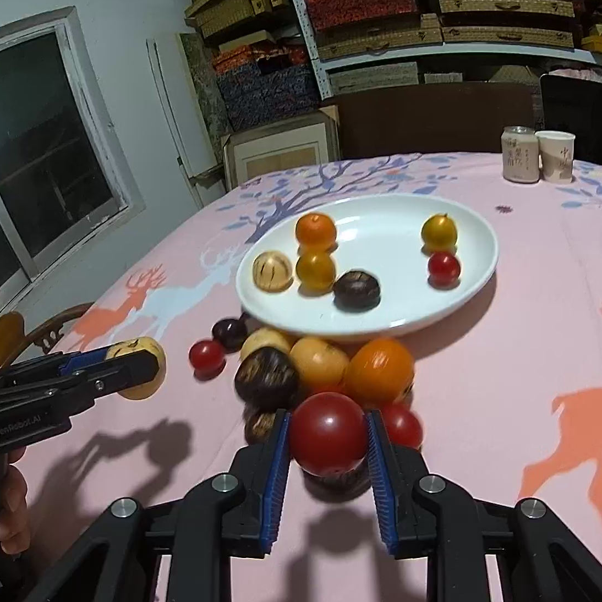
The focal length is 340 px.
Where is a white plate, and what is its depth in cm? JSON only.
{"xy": [377, 228], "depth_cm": 39.6}
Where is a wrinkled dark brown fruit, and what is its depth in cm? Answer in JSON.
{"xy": [267, 380], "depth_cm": 20.5}
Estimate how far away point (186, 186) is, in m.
1.483
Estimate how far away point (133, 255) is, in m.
1.316
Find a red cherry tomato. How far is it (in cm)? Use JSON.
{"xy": [326, 432], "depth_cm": 11.1}
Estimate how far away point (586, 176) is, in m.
0.433
